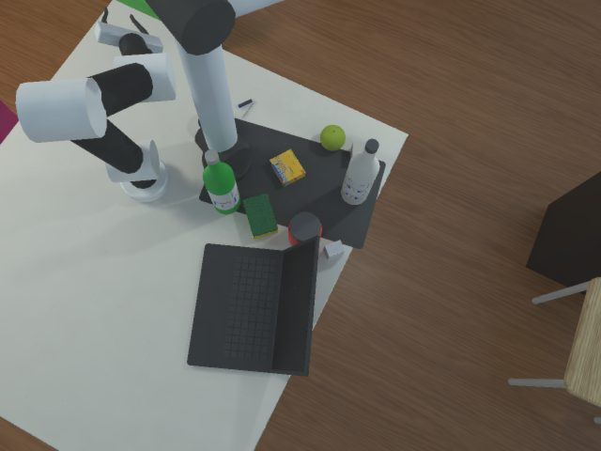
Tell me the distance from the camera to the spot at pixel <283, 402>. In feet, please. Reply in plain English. The depth of the spot at pixel <283, 402> is 6.6 feet.
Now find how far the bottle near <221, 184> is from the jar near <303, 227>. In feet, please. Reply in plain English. The estimated distance from the bottle near <221, 184> to the jar near <303, 227> is 0.8 feet.
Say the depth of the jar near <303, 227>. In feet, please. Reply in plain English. The camera is separated from the jar near <303, 227> by 4.1 feet.
